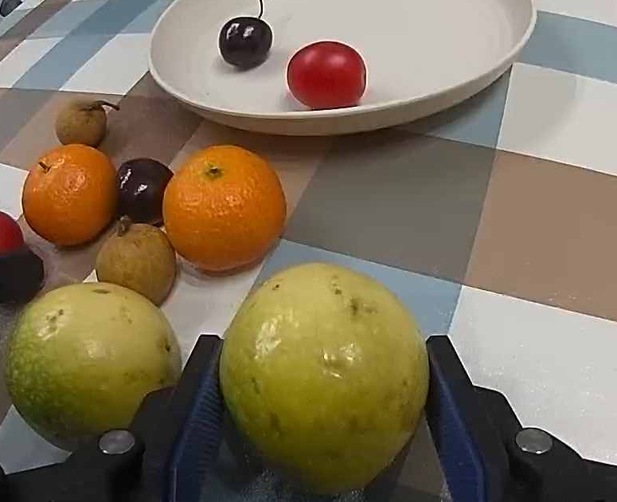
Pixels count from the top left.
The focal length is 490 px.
[request] Let me check the distance from the spot at (203, 309) to the yellow-green fruit @ (326, 375).
(A) 9cm (B) 5cm
[reply] (A)
[request] Let me check the distance from the spot at (47, 361) to the spot at (122, 33).
(A) 84cm (B) 31cm (C) 51cm
[reply] (B)
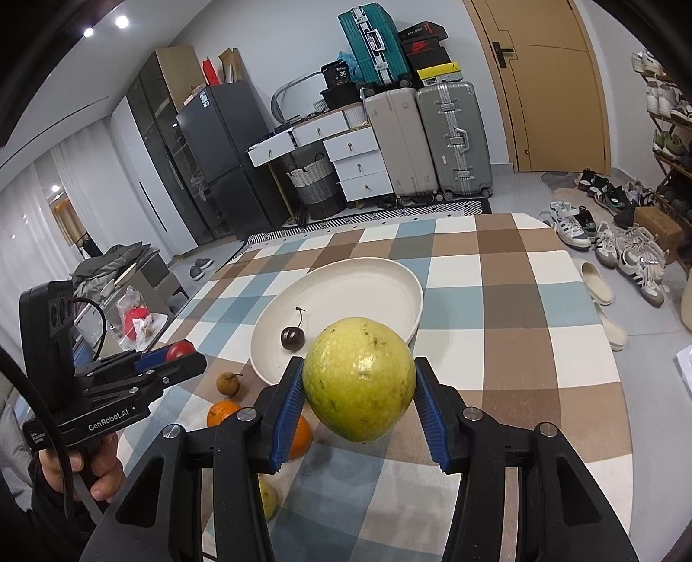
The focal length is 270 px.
[request] Let me check the distance from the spot at (281, 126) to the yellow-green guava @ (359, 396).
(A) 232cm (B) 509cm (C) 1117cm (D) 2449cm
[reply] (A)
[request] Let me check the distance from the spot at (198, 140) to the spot at (446, 181).
(A) 221cm (B) 134cm (C) 365cm
[reply] (A)
